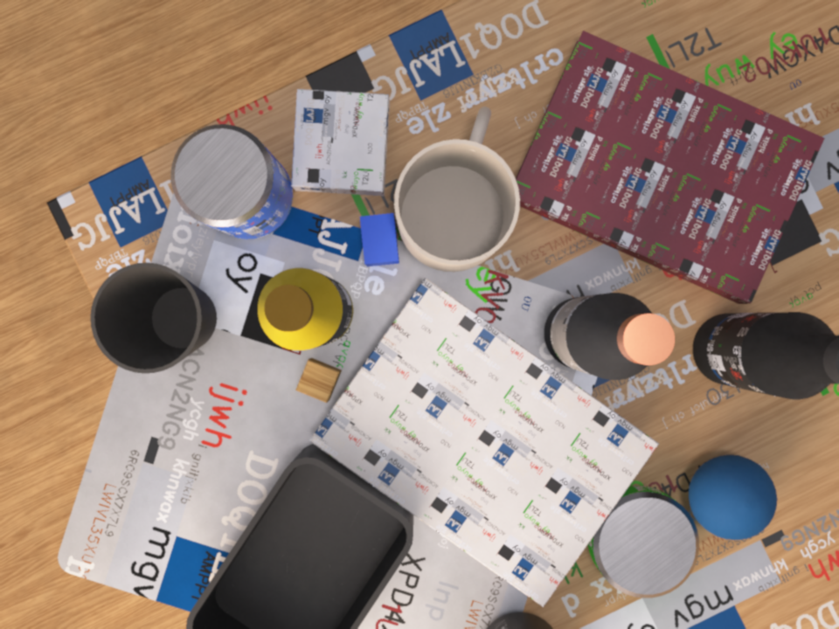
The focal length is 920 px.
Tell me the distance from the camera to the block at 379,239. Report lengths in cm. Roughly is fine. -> 73
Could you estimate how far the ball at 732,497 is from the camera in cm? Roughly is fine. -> 70
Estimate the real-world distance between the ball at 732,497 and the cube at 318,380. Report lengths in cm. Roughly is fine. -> 33
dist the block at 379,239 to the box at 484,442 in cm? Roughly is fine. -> 18
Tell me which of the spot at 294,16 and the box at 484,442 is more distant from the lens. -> spot at 294,16
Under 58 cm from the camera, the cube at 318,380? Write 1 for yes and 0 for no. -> 0
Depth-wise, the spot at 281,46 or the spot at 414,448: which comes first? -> spot at 414,448
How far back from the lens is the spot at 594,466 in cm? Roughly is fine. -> 71
